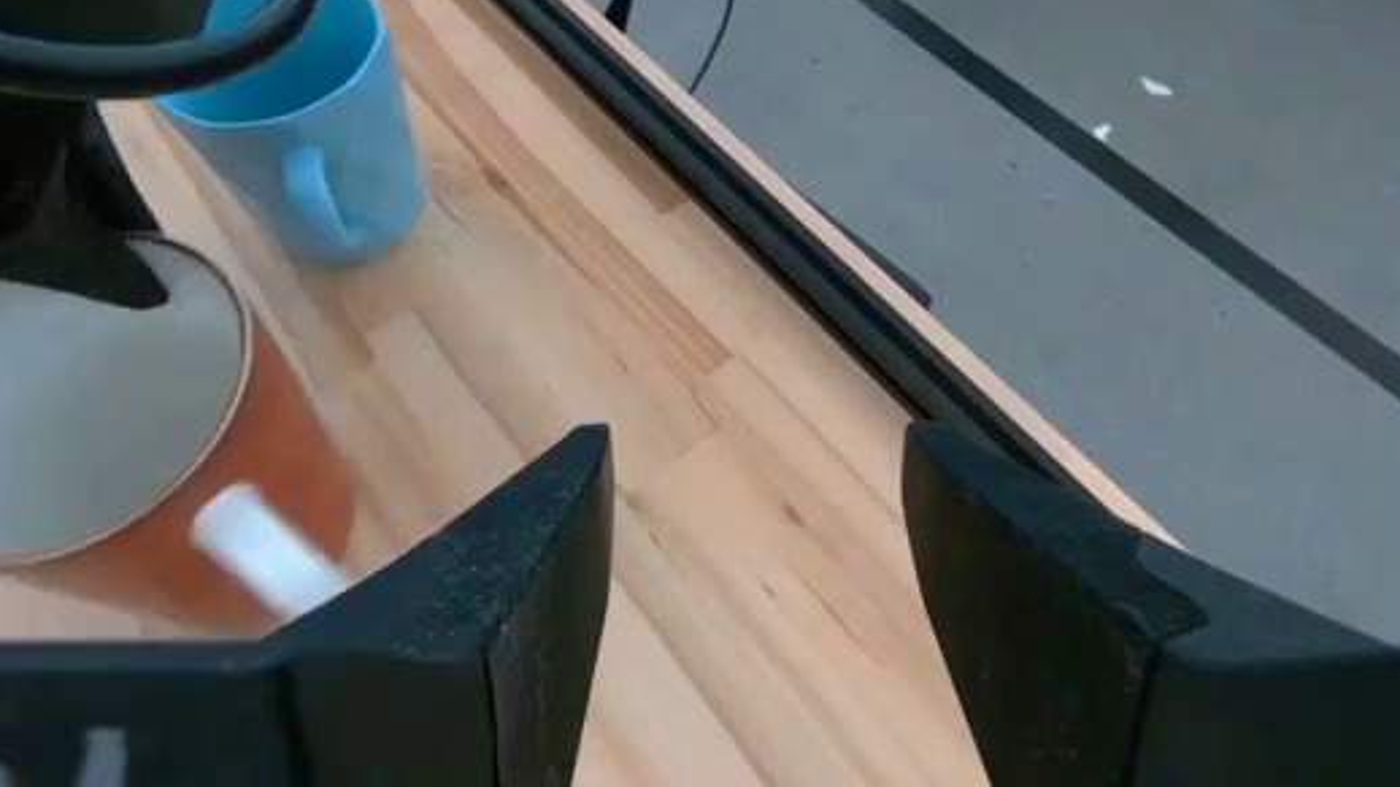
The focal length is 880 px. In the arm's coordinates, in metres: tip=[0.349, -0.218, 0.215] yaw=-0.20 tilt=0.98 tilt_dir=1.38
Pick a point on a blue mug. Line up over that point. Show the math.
Blue mug: at (298, 125)
Going straight down, the gripper lands at: (733, 750)
Offset right in the image ≈ -0.153 m
Offset up in the image ≈ 0.183 m
Image right, in the arm's axes = (cos(yaw), sin(yaw)) = (cos(-0.20), sin(-0.20)) = (0.980, -0.199)
Image up, in the arm's axes = (-sin(yaw), cos(yaw)) = (0.199, 0.980)
Move = offset right × image right + offset up × image up = -0.153 × (0.980, -0.199) + 0.183 × (0.199, 0.980) = (-0.114, 0.210) m
Goal = tip + move = (0.349, -0.218) + (-0.114, 0.210) = (0.235, -0.008) m
Length of the move = √((-0.114)² + 0.210²) = 0.239 m
Lined up before the move (within 0.02 m)? 0.239 ≥ 0.02, so no
